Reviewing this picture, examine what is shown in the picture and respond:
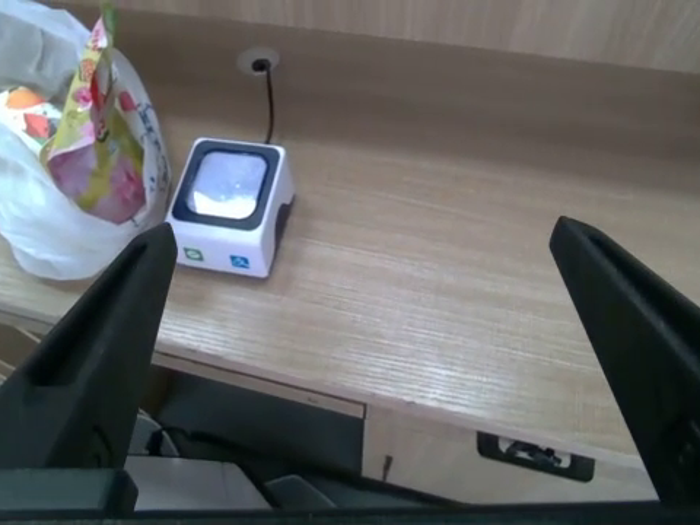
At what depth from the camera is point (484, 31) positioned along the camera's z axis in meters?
0.597

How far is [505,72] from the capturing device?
61.1 centimetres

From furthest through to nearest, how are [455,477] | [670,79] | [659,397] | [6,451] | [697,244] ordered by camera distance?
[455,477] > [670,79] > [697,244] > [659,397] > [6,451]

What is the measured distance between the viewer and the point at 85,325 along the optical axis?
8.8 centimetres

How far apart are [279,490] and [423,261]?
0.759 metres

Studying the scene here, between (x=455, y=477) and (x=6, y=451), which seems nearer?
(x=6, y=451)

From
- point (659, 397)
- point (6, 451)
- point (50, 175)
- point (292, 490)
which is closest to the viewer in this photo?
point (6, 451)

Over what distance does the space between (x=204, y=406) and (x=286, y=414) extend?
187 millimetres

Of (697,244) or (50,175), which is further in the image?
(697,244)

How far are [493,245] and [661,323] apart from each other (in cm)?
40.0

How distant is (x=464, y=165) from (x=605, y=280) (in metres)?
0.446

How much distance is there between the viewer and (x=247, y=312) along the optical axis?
0.435m

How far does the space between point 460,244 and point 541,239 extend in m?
0.083

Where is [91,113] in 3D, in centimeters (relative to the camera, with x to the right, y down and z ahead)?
(-20.6, -11.9, 36.5)

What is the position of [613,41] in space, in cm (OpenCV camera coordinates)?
(31.6, -26.5, 58.0)

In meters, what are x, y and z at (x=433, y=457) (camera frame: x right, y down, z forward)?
(0.112, 0.260, 0.638)

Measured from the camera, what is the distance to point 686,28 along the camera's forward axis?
1.817ft

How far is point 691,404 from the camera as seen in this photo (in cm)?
7.9

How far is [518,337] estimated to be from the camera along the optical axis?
43.5cm

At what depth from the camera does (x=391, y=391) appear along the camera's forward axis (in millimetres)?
407

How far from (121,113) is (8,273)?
0.641 ft

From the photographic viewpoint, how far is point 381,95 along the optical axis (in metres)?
0.587

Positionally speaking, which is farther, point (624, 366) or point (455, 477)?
point (455, 477)
